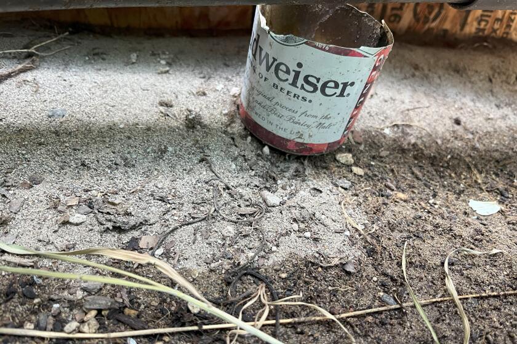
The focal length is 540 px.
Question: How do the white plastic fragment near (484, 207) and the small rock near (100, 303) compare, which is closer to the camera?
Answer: The small rock.

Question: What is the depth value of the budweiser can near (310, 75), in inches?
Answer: 10.8in.

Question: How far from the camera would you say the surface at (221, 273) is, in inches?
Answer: 10.0in.

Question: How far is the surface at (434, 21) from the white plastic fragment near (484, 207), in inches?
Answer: 6.3in.

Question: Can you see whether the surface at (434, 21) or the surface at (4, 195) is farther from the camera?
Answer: The surface at (434, 21).

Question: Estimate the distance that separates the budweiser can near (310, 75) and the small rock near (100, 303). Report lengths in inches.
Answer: 5.8in.

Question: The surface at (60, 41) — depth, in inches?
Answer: 13.8in.

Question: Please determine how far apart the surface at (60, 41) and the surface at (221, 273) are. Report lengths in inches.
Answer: 7.8in.

